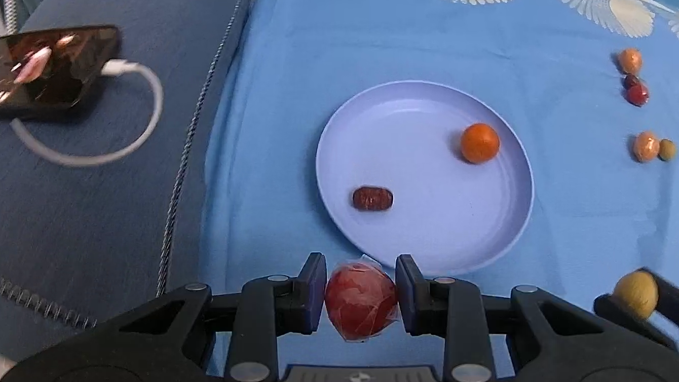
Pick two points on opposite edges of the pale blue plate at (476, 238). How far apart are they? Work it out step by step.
Real size ~ 19.9 cm
Opposite edges: (316, 154), (532, 200)
Size in the image = sqrt((532 - 316)**2 + (200 - 154)**2) = 221 px
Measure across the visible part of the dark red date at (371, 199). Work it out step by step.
Real size ~ 3.5 cm
Opposite edges: (351, 199), (393, 199)
Size in the image = 393 - 351 = 42 px
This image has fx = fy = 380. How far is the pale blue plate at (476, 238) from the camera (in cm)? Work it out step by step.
Distance from the camera = focal length * real size / size in the image = 380 * 19.9 / 221 = 34.2 cm
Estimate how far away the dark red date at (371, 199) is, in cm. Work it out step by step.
Distance from the camera = focal length * real size / size in the image = 380 * 3.5 / 42 = 31.7 cm
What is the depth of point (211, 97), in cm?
34.8
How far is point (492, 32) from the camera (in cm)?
46.6
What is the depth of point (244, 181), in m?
0.325
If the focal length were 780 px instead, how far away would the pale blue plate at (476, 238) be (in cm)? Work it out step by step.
Distance from the camera = focal length * real size / size in the image = 780 * 19.9 / 221 = 70.2 cm
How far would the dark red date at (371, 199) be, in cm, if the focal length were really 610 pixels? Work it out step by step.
Distance from the camera = focal length * real size / size in the image = 610 * 3.5 / 42 = 50.8 cm
